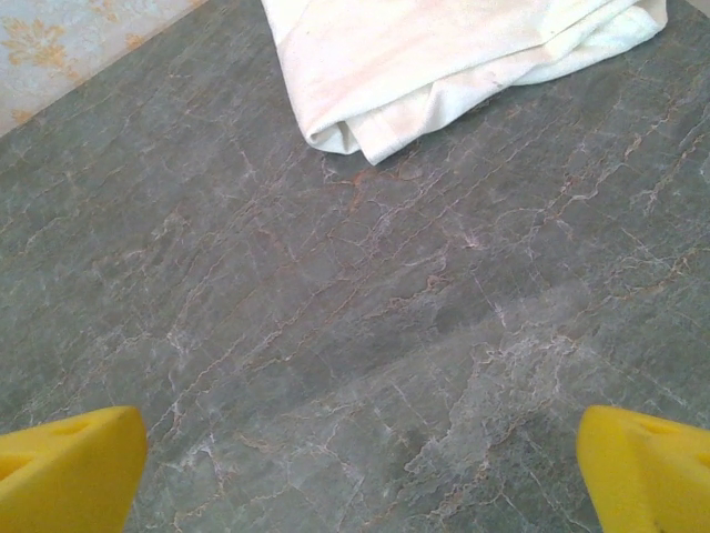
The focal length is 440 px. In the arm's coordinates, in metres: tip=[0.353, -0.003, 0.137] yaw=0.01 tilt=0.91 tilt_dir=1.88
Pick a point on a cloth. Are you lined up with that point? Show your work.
Cloth: at (381, 72)
Going straight down, the gripper lands at: (453, 436)
Gap right in the picture ≈ -0.019 m
Gap up in the picture ≈ 0.196 m
Picture right, in the arm's axes = (cos(yaw), sin(yaw)) = (cos(0.01), sin(0.01)) = (1.000, 0.010)
Picture up, in the arm's axes = (-sin(yaw), cos(yaw)) = (-0.010, 1.000)
Move = gap right × picture right + gap up × picture up = -0.019 × (1.000, 0.010) + 0.196 × (-0.010, 1.000) = (-0.021, 0.196) m
Target = tip + move = (0.353, -0.003) + (-0.021, 0.196) = (0.332, 0.193) m
Length of the move = √((-0.021)² + 0.196²) = 0.197 m
Lined up (within 0.02 m)? 0.197 ≥ 0.02, so no
